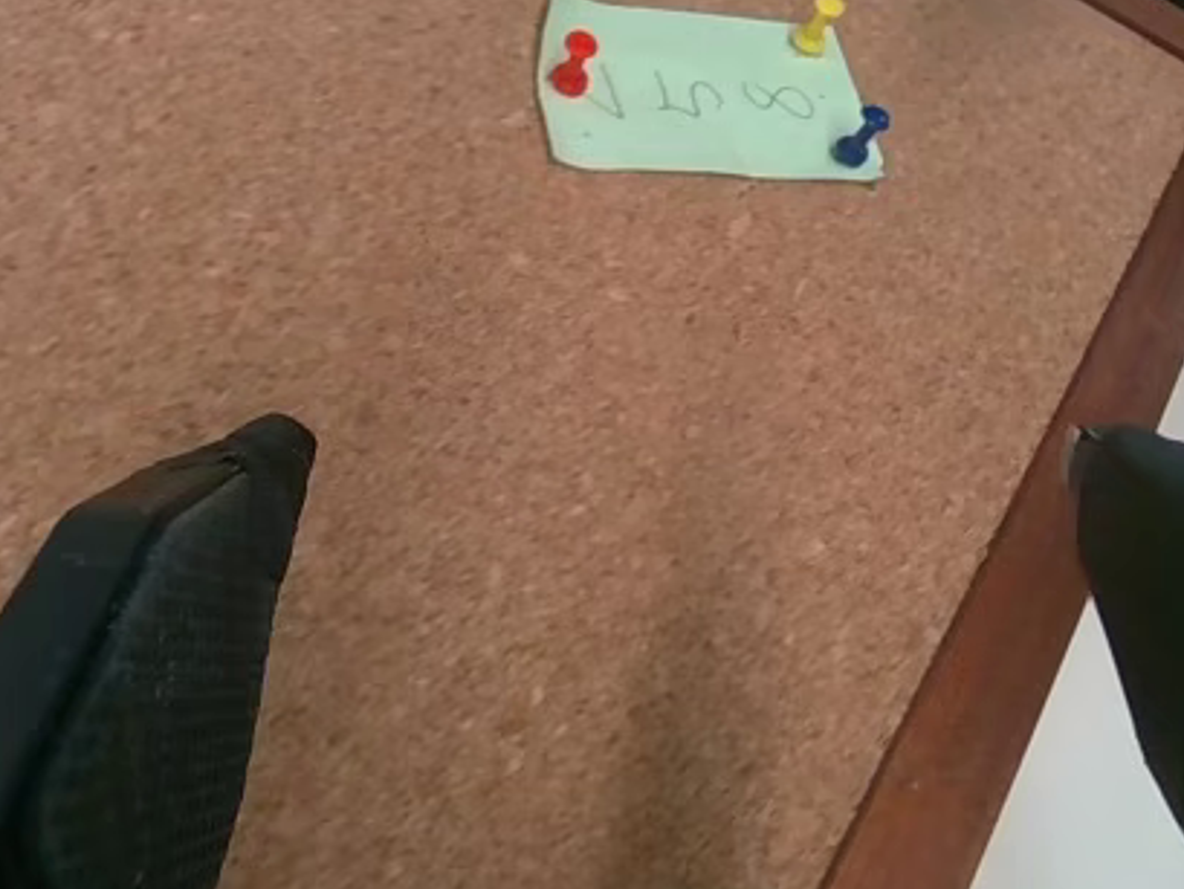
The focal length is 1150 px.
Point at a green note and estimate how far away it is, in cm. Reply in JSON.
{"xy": [693, 91], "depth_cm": 24.2}
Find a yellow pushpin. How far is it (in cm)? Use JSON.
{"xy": [809, 39], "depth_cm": 25.5}
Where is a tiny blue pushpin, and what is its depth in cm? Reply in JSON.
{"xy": [855, 149], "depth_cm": 23.6}
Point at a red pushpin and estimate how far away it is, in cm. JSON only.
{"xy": [571, 76], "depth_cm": 23.2}
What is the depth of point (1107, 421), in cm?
21.8
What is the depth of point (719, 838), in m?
0.157
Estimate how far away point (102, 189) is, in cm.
19.3
